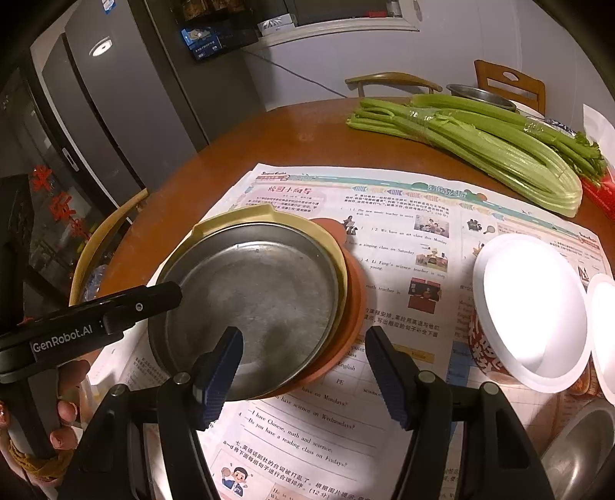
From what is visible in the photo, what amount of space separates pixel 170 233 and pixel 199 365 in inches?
11.05

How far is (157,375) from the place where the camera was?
0.171 meters

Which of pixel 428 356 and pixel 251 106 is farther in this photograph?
pixel 251 106

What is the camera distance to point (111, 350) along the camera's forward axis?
0.198 meters

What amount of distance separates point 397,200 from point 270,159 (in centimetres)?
22.6

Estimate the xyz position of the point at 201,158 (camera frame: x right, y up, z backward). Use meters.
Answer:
(-0.235, 0.250, -0.456)

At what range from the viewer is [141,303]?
0.392 feet

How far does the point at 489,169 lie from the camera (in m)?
0.211

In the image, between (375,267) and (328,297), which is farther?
(375,267)

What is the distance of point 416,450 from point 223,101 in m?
1.197

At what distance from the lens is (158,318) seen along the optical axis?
0.152m

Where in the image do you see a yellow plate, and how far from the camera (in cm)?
(246, 217), 19.4 cm

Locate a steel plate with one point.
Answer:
(254, 300)

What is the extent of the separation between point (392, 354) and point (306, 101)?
1412 mm

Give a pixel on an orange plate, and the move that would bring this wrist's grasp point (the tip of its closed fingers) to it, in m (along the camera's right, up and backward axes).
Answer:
(354, 308), offset (0.029, 0.012, -0.013)

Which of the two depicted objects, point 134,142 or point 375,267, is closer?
point 375,267

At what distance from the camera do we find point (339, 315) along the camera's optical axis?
0.446 ft

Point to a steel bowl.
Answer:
[481, 96]

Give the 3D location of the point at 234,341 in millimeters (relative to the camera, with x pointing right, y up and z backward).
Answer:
(-33, -34, -102)

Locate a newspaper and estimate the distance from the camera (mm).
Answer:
(384, 215), 217 mm

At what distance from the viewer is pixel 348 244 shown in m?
0.208

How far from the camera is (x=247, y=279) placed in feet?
0.585
